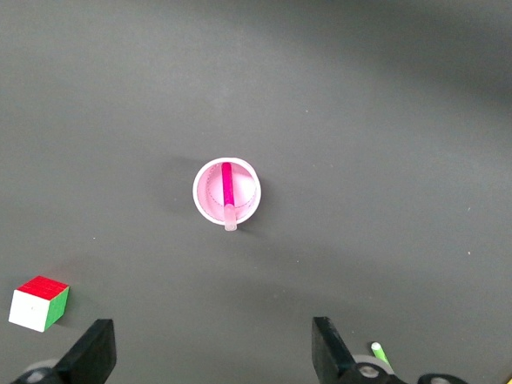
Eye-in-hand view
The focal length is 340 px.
Sideways adjustment for the pink cup? Measure in meters. Roughly is fine.
left by 0.03 m
how much do i slide the jaws over and up or down so they're lined up on the pink marker at [230, 219]
Measure in meters. Roughly is fine.
right by 0.00 m, then up by 0.03 m
